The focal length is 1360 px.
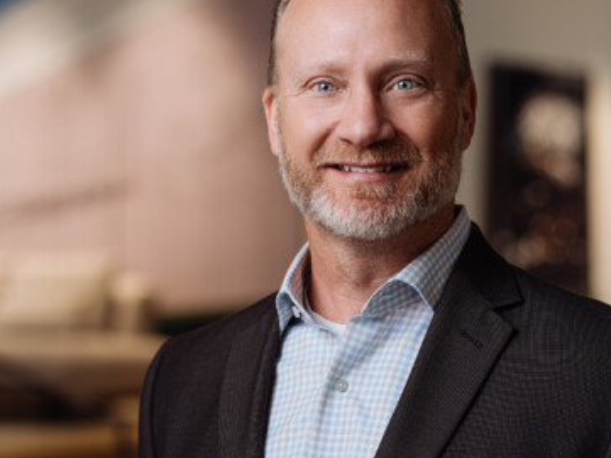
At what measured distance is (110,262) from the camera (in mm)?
9181

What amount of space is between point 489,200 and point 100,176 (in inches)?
107

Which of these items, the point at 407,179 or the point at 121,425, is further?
the point at 121,425

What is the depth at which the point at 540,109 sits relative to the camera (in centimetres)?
822

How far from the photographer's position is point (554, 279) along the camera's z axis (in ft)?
27.2

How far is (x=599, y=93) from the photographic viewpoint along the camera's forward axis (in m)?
8.63

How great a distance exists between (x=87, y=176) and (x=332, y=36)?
8.12 meters

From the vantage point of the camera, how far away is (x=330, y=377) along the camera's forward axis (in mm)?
1328

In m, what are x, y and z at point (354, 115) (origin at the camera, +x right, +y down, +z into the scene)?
(0.04, -0.10, 1.22)

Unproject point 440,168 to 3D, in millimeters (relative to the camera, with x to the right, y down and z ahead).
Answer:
(125, -56, 1260)

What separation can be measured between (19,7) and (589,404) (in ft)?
29.1

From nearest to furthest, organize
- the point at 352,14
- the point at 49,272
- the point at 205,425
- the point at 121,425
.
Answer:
the point at 352,14, the point at 205,425, the point at 121,425, the point at 49,272

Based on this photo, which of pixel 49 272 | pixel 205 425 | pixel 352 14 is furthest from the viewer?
pixel 49 272

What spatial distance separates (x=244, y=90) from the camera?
8572 millimetres

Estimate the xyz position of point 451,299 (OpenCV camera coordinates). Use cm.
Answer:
(14, 7, 133)

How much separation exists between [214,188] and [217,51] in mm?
879

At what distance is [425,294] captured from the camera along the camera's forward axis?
1.32m

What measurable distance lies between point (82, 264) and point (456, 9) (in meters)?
8.05

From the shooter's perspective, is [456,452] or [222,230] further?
[222,230]

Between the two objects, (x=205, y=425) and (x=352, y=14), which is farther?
(x=205, y=425)

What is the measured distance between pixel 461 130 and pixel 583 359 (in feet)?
0.80

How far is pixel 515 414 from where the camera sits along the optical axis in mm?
1254

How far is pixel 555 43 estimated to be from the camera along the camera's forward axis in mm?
8400
